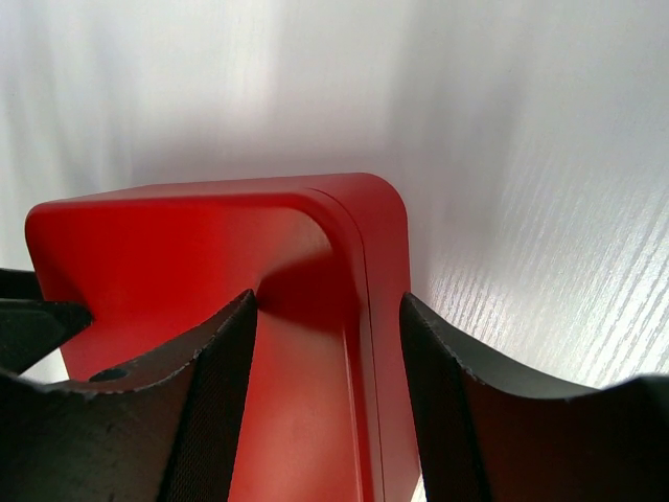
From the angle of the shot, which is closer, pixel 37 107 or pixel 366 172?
pixel 366 172

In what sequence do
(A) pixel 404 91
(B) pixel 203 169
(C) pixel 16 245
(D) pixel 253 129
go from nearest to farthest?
(A) pixel 404 91, (D) pixel 253 129, (B) pixel 203 169, (C) pixel 16 245

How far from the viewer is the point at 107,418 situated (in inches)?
2.01

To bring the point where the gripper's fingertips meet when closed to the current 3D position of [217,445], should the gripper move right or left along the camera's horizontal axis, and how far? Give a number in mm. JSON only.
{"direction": "left", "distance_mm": 25}

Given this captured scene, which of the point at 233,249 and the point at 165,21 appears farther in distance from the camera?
the point at 165,21

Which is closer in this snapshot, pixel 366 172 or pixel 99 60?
pixel 366 172

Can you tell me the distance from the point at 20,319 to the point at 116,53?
0.150m

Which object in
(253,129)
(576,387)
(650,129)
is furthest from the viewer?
(253,129)

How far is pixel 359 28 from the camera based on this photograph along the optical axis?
166mm

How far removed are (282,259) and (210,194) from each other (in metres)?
0.041

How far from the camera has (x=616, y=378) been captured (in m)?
0.161

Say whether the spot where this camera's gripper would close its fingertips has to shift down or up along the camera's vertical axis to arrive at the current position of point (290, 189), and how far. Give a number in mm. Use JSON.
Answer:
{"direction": "up", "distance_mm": 38}

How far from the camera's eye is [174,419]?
0.071 m

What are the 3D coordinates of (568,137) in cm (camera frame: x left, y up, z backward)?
(-8.3, 4.0, -14.5)

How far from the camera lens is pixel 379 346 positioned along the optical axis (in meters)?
0.146

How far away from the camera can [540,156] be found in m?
0.151

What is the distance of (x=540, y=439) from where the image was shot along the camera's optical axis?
0.052m

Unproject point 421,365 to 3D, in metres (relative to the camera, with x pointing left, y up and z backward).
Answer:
(-0.024, -0.032, -0.113)

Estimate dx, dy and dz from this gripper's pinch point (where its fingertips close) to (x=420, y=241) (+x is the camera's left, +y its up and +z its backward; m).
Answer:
(-0.040, 0.022, -0.031)

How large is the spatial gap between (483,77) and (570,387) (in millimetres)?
123

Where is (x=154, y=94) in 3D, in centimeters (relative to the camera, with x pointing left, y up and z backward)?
(10.0, 8.6, -22.4)

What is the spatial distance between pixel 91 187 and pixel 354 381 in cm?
23.3

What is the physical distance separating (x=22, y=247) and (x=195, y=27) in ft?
0.836

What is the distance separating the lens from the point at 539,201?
0.509 feet

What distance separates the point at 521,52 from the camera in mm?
144

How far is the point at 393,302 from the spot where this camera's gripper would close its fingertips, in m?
0.028

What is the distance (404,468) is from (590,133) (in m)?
0.155
